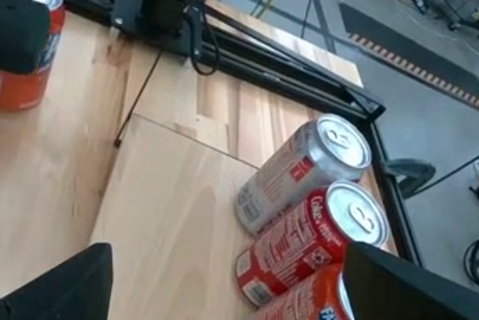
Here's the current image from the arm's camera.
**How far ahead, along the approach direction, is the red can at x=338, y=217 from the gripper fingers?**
182 millimeters.

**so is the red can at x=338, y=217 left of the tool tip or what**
No.

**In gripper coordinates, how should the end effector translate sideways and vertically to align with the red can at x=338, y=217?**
Right 89 millimeters and down 75 millimeters.

